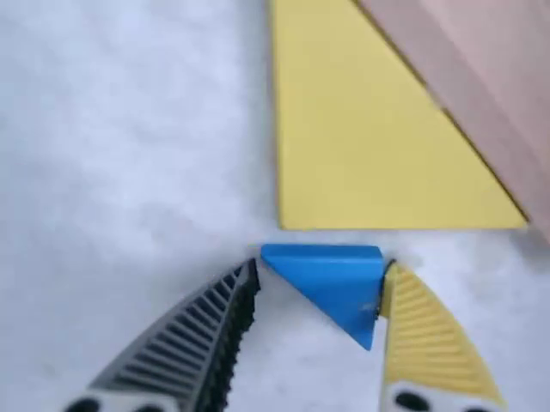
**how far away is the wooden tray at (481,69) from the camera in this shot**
approx. 8.7 cm

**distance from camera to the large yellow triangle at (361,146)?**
approx. 9.2 cm

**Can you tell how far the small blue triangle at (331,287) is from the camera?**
approx. 11.1 cm

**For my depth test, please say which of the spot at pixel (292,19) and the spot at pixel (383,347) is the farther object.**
the spot at pixel (383,347)

